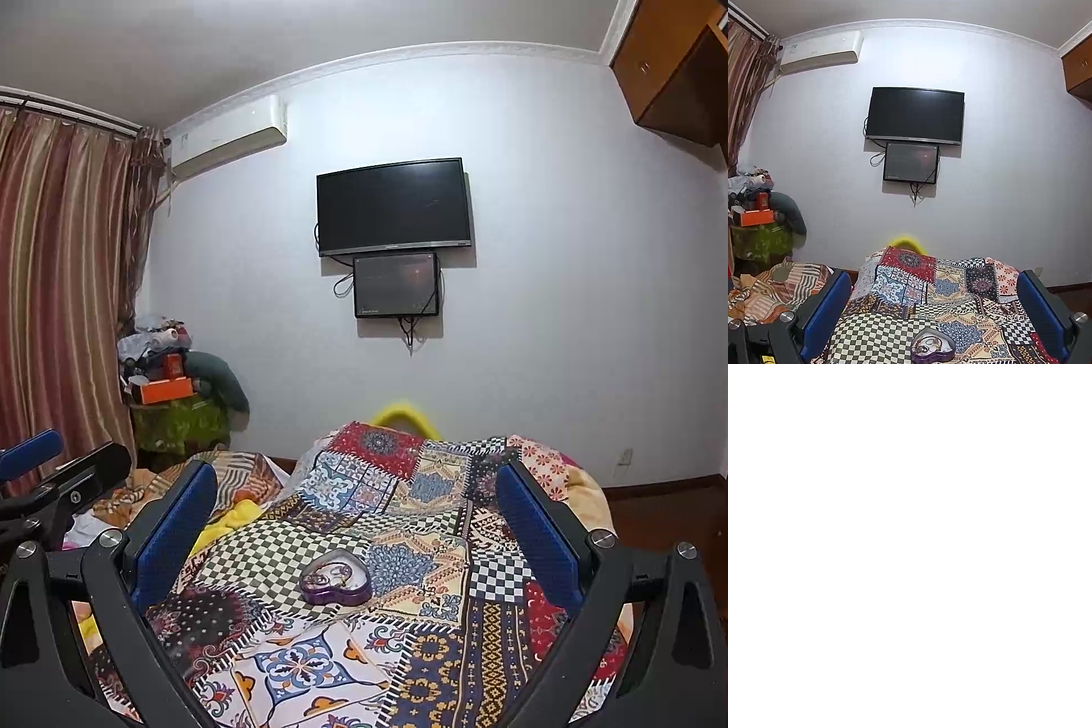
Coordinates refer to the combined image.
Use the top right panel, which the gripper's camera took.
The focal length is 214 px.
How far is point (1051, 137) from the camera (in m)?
1.619
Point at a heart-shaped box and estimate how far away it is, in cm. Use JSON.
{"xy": [932, 350], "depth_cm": 40.1}
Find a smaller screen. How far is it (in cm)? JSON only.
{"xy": [911, 162], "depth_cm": 152.4}
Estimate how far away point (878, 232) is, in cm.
166.7
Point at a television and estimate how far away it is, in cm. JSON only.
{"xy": [916, 115], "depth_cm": 148.3}
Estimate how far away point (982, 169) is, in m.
1.635
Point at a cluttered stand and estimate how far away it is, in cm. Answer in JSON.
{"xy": [760, 240], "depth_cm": 115.0}
